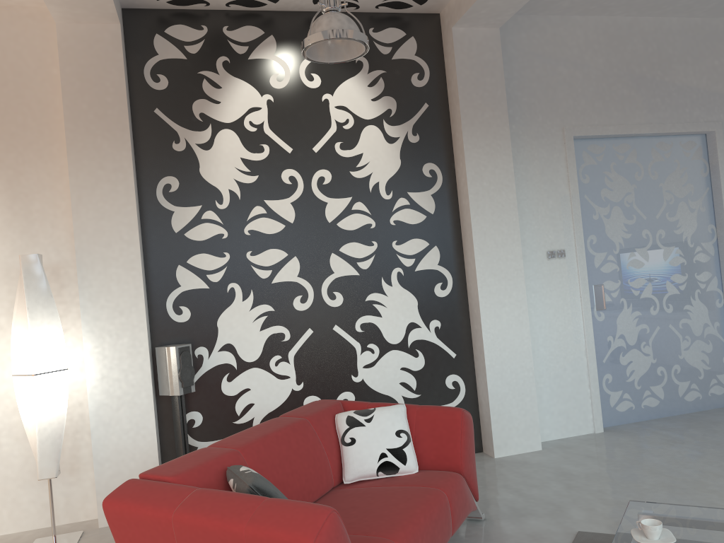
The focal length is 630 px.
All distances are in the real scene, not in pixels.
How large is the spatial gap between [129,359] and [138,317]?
0.92ft

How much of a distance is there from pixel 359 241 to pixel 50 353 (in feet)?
7.30

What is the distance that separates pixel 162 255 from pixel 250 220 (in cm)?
67

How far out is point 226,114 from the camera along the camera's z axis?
456 cm

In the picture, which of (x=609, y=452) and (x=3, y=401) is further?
(x=609, y=452)

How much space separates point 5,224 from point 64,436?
4.82 ft

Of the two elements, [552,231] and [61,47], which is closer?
[61,47]

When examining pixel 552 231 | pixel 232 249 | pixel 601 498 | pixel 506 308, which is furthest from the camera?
pixel 552 231

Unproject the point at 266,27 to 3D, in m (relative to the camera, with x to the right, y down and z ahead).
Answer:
(-0.71, -1.81, 4.66)

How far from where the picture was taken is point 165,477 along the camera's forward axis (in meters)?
2.43

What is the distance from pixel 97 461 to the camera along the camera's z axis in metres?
4.06

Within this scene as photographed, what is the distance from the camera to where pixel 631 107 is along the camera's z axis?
5.41m

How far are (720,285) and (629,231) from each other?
3.45 ft

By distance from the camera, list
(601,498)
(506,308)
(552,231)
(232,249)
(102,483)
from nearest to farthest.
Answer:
(601,498) < (102,483) < (232,249) < (506,308) < (552,231)

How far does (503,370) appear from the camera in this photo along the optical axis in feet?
15.7

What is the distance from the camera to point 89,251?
162 inches

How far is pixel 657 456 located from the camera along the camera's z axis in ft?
14.5

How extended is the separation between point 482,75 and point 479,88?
11 centimetres

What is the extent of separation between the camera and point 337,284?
471 centimetres

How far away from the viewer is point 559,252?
5.17 metres

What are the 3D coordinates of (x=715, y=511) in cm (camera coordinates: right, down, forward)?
(151, 102, 268)

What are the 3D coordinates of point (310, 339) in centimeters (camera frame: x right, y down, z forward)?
(-38, 50, 464)
